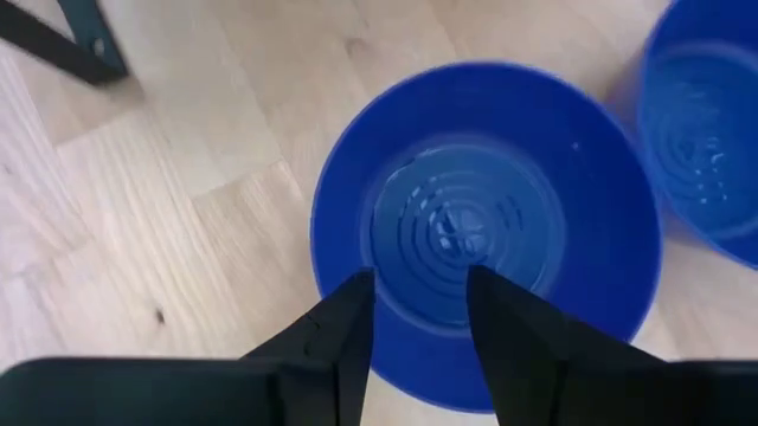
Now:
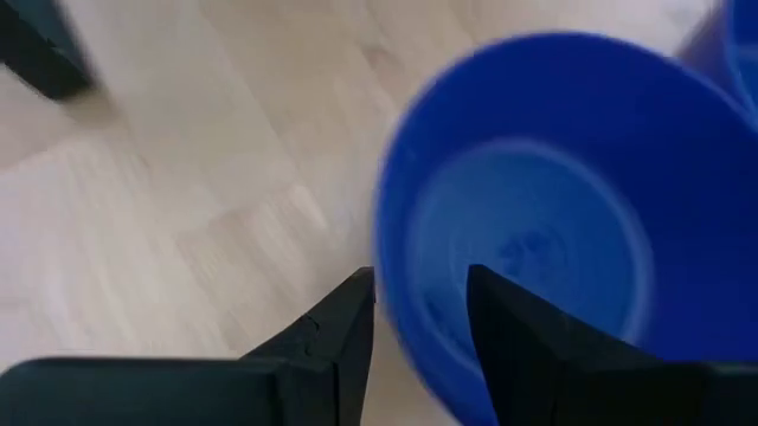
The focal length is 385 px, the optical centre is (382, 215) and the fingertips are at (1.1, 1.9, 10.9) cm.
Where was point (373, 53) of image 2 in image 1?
[353, 44]
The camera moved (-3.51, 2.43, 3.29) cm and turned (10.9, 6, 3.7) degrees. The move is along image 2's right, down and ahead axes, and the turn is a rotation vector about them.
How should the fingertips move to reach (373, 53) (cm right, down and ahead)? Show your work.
Same point in image 1: (353, 44)
Lens distortion: small
Without the rotation = (353, 44) rotated by (-10.9, -6, -3.7) degrees = (307, 127)
Disparity in y = 127 - 53 = 74 px
Pixels from centre = 127 - 215 = -88 px
Depth = (focal length * move down - pixels from centre * move ahead) / disparity = (385 * 2.43 - (-88) * 3.29) / 74 = (935.55 - (-289.52)) / 74 = 1225.07 / 74 = 16.6 cm
Right of the camera = (x - centre x) * depth / focal length = (373 - 382) * 16.6 / 385 = -0.4 cm
Down from the camera = (y - centre y) * depth / focal length = (53 - 215) * 16.6 / 385 = -7.0 cm
From the fingertips = (right, down, depth) - fingertips = (-0.4, -7.0, 16.6) - (1.1, 1.9, 10.9) = (-1.5, -8.9, 5.7) cm
Between the fingers? no
